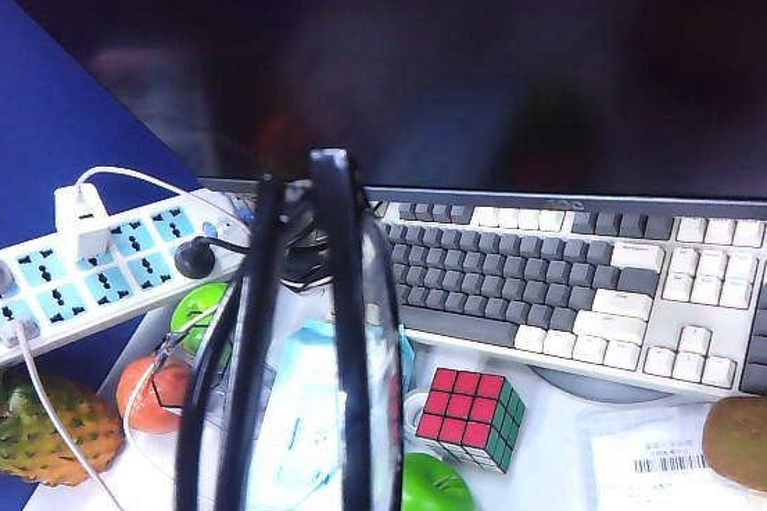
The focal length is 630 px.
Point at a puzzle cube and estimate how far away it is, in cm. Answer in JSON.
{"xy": [473, 411], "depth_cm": 45.8}
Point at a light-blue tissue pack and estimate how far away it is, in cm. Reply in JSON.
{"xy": [294, 489], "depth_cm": 50.4}
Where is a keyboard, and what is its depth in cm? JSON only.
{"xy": [645, 293], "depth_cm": 46.3}
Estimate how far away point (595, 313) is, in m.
0.47
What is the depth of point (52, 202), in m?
0.64
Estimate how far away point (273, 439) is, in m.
0.54
